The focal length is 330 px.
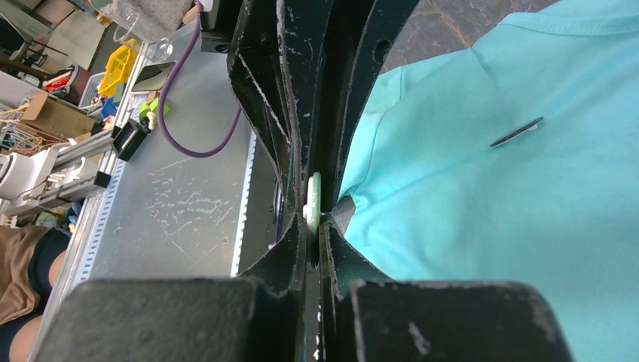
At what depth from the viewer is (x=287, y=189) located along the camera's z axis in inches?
6.35

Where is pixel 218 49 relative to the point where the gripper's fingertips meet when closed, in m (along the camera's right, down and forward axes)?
(-0.048, -0.083, 0.012)

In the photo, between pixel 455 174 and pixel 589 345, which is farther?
pixel 455 174

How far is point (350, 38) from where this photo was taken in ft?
0.41

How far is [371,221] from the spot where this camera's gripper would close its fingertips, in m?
0.16

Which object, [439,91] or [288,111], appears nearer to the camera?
[288,111]

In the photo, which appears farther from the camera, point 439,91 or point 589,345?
point 439,91

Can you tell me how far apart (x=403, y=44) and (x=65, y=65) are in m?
4.86

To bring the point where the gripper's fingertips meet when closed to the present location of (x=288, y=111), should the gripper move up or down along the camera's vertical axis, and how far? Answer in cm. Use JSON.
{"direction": "up", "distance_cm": 4.9}

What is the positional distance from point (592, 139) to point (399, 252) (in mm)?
173

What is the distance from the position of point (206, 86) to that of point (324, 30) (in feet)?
1.78

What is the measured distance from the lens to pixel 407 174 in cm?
31.4

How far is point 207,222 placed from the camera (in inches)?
17.74

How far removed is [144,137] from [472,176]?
60.6 centimetres

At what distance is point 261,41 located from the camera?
0.472 ft

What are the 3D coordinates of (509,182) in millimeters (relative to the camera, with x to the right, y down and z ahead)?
(159, 1, 269)

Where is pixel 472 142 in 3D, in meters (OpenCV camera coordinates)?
(0.139, -0.036, 0.293)

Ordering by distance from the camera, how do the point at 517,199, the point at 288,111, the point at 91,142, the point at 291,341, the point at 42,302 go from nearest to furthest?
the point at 291,341 < the point at 288,111 < the point at 517,199 < the point at 91,142 < the point at 42,302

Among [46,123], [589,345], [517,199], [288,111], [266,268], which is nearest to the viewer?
[266,268]

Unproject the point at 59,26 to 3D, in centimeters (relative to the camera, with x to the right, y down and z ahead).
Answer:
(-321.4, -193.6, 402.5)

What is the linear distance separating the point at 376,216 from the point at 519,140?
0.453ft

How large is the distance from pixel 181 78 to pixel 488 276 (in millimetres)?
653

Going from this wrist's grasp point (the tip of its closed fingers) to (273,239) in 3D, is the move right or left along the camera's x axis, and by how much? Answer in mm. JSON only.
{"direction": "left", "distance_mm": 49}

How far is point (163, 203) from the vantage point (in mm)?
523

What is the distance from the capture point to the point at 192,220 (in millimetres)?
469

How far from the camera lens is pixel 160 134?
618 millimetres

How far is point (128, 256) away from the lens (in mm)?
520
